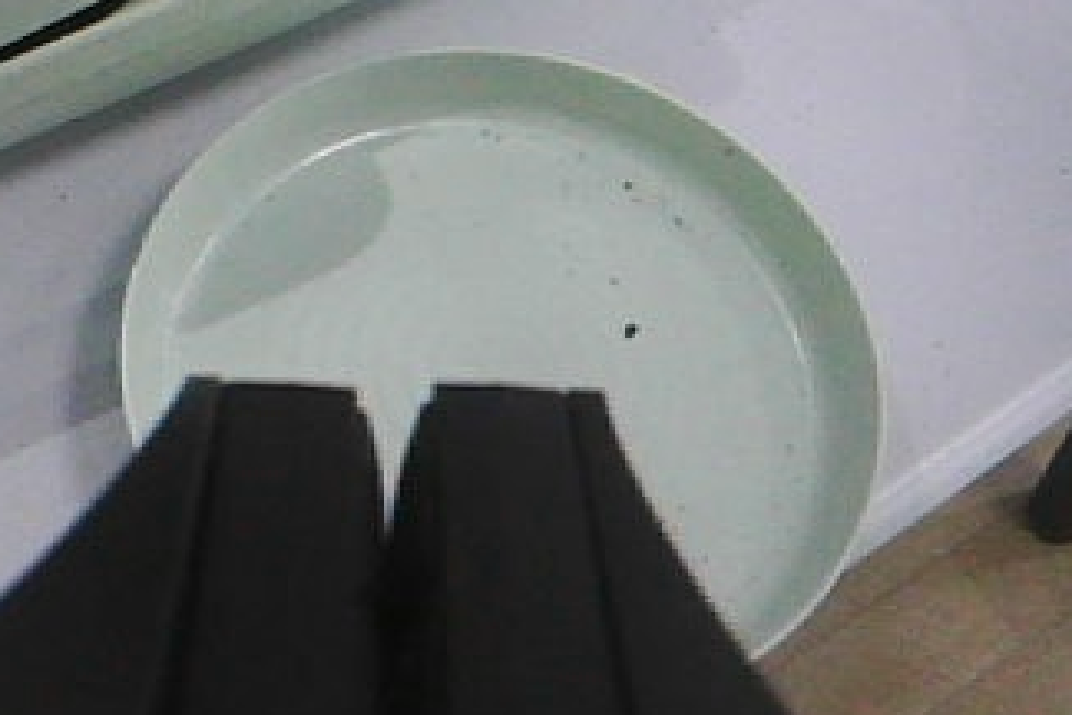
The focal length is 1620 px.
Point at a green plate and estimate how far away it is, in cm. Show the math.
Position in the image: (411, 223)
Edges: (177, 186), (879, 431)
Size in pixels = sqrt((879 - 177)^2 + (431 - 186)^2) = 744 px
Actual size ≈ 18.3 cm
Distance from the camera = focal length * actual size / size in pixels = 1620 * 18.3 / 744 = 39.8 cm
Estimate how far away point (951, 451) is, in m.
0.410
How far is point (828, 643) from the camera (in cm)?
122.2
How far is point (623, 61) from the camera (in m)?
0.482
